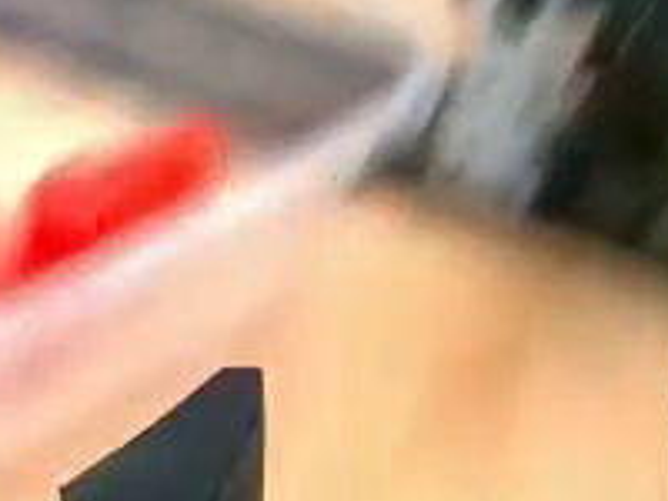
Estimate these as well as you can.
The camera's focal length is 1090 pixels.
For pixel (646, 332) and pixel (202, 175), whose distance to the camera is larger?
pixel (646, 332)

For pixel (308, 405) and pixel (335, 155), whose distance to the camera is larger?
pixel (308, 405)

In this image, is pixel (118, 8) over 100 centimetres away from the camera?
no

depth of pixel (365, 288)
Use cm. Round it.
53 centimetres

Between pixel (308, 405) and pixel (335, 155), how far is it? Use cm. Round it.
16 centimetres

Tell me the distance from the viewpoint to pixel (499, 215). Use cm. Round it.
57 centimetres

